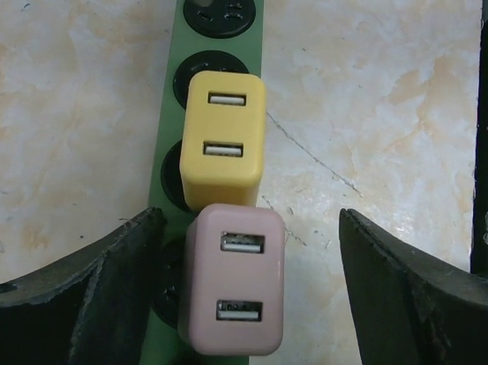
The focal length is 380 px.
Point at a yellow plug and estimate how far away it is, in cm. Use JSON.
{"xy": [221, 165], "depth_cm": 11.6}
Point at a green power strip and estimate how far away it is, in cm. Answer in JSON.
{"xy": [164, 347], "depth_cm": 14.0}
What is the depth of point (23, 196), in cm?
18.5
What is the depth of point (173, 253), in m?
0.150
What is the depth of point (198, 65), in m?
0.180
